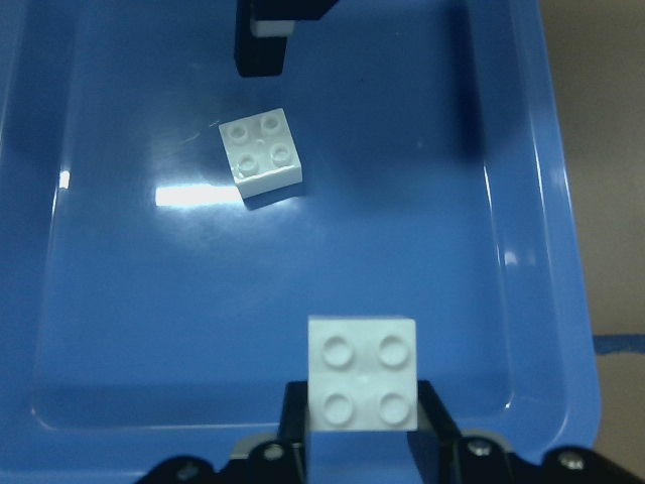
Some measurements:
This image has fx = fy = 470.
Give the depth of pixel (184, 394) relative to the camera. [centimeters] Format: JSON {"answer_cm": 21.1}
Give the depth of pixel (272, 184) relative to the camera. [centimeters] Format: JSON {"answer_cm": 22.7}
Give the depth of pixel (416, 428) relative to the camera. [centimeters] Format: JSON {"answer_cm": 14.1}
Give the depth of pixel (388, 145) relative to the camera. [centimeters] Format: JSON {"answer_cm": 24.2}
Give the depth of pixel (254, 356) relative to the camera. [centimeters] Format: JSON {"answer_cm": 21.6}
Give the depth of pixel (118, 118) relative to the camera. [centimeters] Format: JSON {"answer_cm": 24.2}
